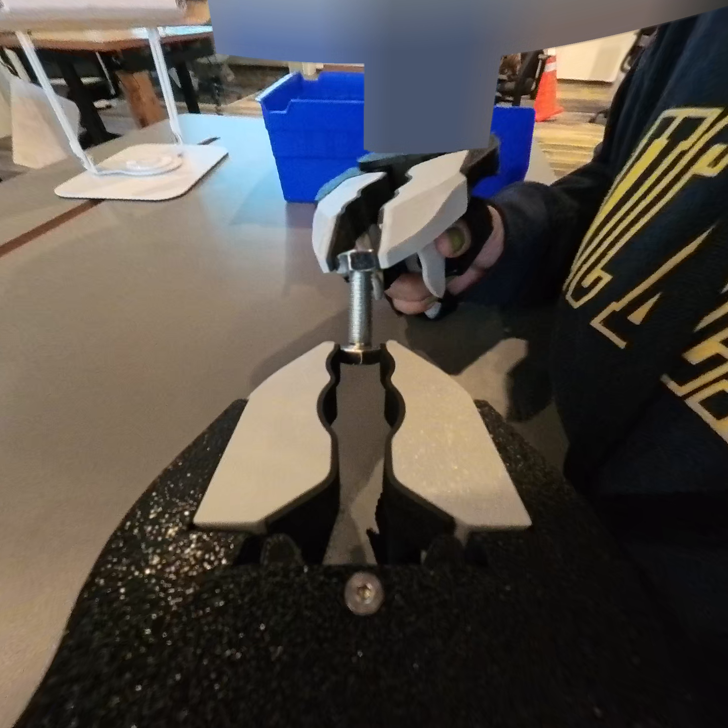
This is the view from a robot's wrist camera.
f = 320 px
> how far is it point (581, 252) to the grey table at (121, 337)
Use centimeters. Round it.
32 cm
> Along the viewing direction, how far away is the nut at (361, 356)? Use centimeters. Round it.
12 cm
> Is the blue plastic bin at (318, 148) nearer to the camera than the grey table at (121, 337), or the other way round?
the grey table
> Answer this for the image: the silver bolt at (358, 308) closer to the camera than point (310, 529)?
no
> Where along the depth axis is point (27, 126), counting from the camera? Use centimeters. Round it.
186 cm
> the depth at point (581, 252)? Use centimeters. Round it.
19 cm
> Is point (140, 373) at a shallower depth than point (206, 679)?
no
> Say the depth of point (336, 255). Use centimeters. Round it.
12 cm
